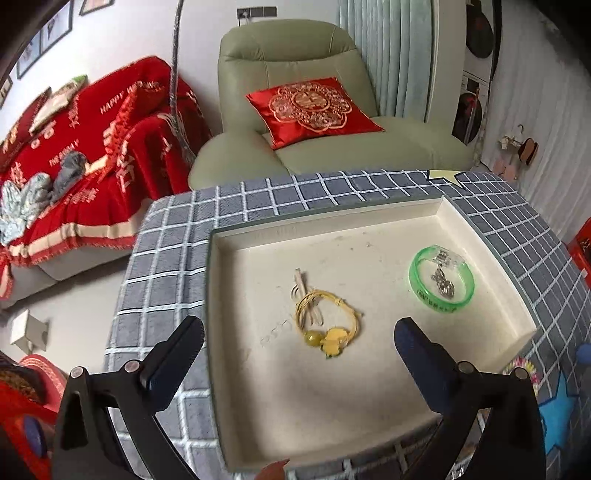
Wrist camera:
**Question:** Measure the straight-line distance from pixel x=279, y=377 to pixel x=354, y=363.
Options: 121 millimetres | 27 millimetres | 13 millimetres | 57 millimetres
**Answer:** 57 millimetres

**Question:** How far is pixel x=275, y=127 from pixel x=457, y=345?
Options: 1700 millimetres | 1163 millimetres | 2485 millimetres | 795 millimetres
**Answer:** 795 millimetres

**Question:** Measure how far pixel x=406, y=408 and pixel x=397, y=163 are from each other.
Options: 620 millimetres | 309 millimetres | 438 millimetres
**Answer:** 620 millimetres

**Question:** Depth-wise, pixel x=406, y=408 or pixel x=457, y=345: which comes first?
Options: pixel x=406, y=408 | pixel x=457, y=345
**Answer:** pixel x=406, y=408

**Question:** What's the camera's distance to pixel x=414, y=216?
Options: 259 millimetres | 526 millimetres | 128 millimetres | 63 millimetres
**Answer:** 259 millimetres

**Question:** In this picture, how far from the camera is pixel x=354, y=363?
Options: 72 millimetres | 154 millimetres | 327 millimetres
**Answer:** 154 millimetres

**Question:** Tell me the distance from the viewpoint to pixel x=279, y=377.
Options: 254 millimetres | 52 millimetres | 150 millimetres | 88 millimetres
**Answer:** 150 millimetres

